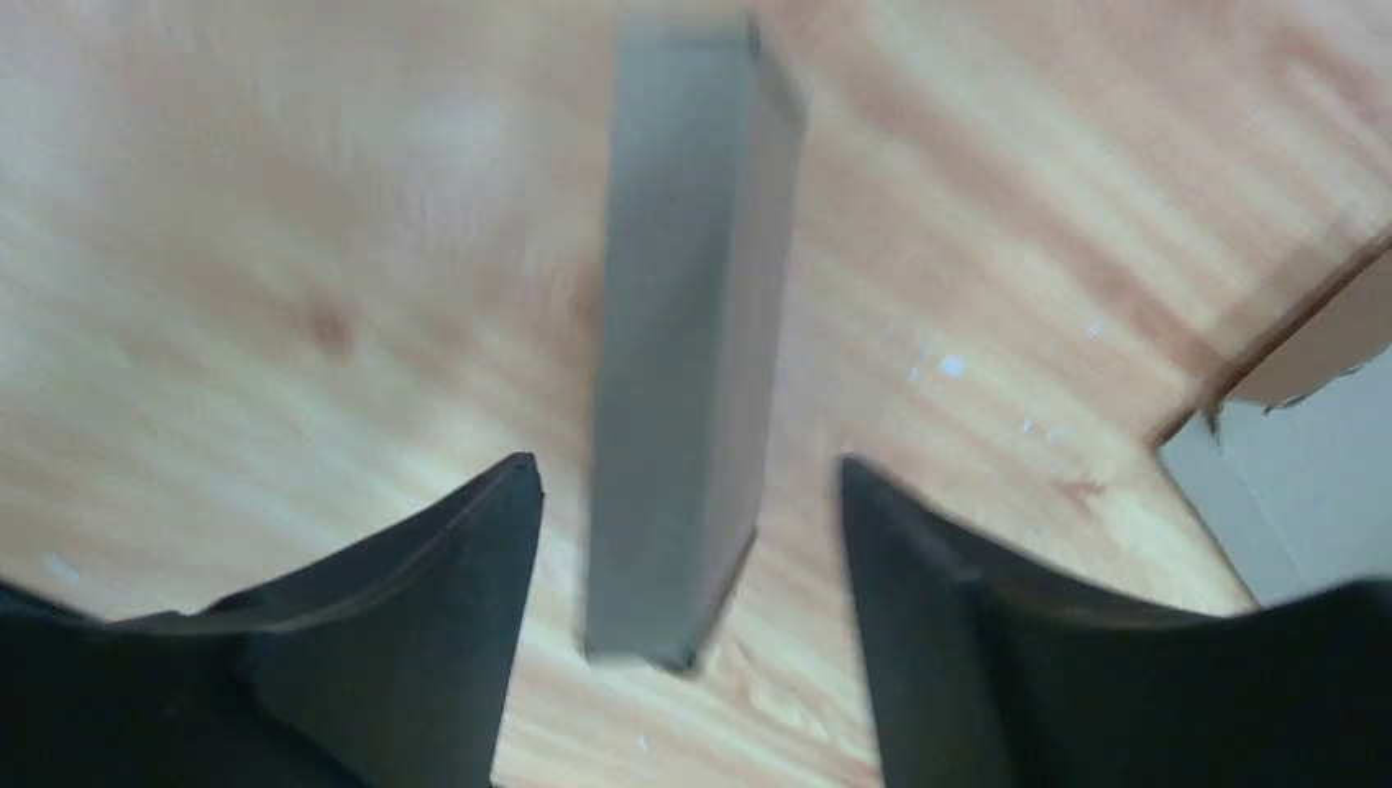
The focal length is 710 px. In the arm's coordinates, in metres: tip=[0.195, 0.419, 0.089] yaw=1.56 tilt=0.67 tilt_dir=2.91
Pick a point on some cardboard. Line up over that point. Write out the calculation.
Cardboard: at (1277, 463)
Spot straight below the gripper: (631, 394)
Error right in the image ~ 0.248 m
Error up in the image ~ -0.040 m
Image right, in the arm's axes = (cos(yaw), sin(yaw)) = (cos(1.56), sin(1.56)) = (0.011, 1.000)
Image up, in the arm's axes = (-sin(yaw), cos(yaw)) = (-1.000, 0.011)
Move = error right * image right + error up * image up = 0.248 * (0.011, 1.000) + (-0.040) * (-1.000, 0.011) = (0.043, 0.248) m
New position = tip + move = (0.195, 0.419) + (0.043, 0.248) = (0.238, 0.667) m
Length of the move = sqrt(0.043**2 + 0.248**2) = 0.252 m
Lined up already (within 0.02 m)? 0.252 >= 0.02, so no
